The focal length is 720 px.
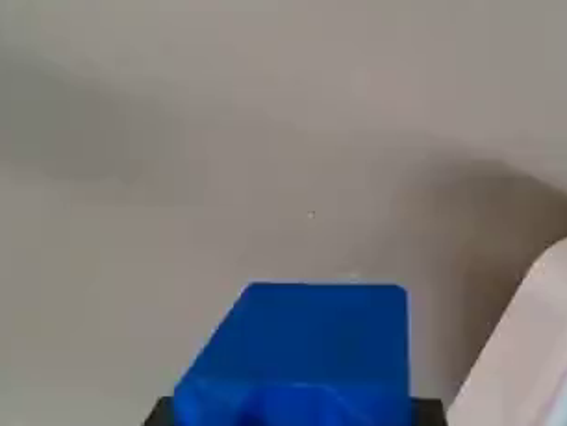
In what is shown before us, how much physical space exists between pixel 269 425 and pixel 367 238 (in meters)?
0.299

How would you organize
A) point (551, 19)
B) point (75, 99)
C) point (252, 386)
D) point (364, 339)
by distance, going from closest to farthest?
point (252, 386) → point (364, 339) → point (551, 19) → point (75, 99)

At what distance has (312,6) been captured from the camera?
1.280 feet

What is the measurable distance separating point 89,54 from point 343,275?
0.193m

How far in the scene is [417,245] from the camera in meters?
0.425

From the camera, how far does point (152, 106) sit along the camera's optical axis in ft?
1.352

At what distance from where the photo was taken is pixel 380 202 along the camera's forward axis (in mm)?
419

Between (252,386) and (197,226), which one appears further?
(197,226)

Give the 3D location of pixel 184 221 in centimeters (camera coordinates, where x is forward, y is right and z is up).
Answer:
(43.1, -5.8, -0.5)

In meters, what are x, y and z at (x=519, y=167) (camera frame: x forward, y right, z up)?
(0.407, 0.137, 0.026)

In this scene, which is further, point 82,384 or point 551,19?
point 82,384

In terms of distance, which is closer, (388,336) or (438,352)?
(388,336)

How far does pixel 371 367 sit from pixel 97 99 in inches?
12.27

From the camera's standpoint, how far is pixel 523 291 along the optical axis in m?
0.390

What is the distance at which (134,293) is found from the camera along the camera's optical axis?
1.463ft

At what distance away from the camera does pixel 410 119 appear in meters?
0.404

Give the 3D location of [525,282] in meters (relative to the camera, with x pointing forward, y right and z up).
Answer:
(0.397, 0.137, -0.039)

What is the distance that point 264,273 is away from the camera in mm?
436

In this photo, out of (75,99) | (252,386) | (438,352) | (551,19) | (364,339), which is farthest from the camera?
(438,352)

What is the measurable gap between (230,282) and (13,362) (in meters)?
0.148

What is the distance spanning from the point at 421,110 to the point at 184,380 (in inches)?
11.70

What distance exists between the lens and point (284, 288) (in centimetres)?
19.0

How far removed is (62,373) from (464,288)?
0.256 m
